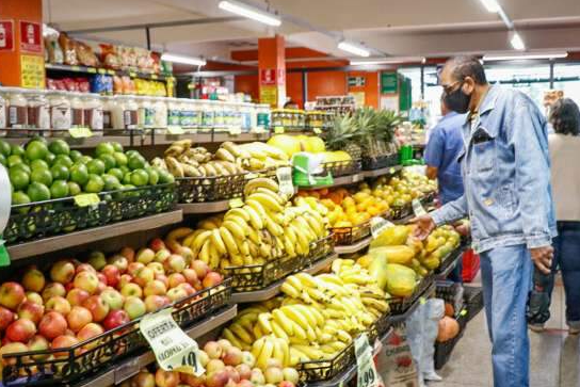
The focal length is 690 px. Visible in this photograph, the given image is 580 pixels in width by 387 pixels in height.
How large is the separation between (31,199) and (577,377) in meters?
4.07

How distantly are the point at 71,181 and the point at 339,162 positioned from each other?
2.71 meters

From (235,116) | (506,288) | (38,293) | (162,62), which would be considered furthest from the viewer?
(162,62)

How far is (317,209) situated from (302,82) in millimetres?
16574

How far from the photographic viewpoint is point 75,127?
285 centimetres

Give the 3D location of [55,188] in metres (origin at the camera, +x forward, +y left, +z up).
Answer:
(2.36, 0.79, 0.02)

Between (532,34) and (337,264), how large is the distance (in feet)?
48.6

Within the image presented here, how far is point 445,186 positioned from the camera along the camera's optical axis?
228 inches

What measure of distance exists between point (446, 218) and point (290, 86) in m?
17.2

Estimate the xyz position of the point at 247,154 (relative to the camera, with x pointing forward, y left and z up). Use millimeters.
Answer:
(4025, 243, 228)

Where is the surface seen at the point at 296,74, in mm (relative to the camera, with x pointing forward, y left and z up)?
(20844, -210, 3579)

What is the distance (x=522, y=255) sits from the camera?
11.3 ft

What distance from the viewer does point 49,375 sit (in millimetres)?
2035

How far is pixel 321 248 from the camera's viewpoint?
399 centimetres

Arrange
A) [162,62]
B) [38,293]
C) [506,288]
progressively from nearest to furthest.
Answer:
[38,293] < [506,288] < [162,62]

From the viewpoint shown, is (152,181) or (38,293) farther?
(152,181)

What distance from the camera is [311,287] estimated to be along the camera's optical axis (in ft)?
11.6

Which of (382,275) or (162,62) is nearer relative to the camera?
(382,275)

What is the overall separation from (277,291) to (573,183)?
129 inches

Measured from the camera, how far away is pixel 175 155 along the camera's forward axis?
360 cm

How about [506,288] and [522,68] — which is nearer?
[506,288]

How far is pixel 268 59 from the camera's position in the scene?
16086 mm

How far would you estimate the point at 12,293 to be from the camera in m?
2.25
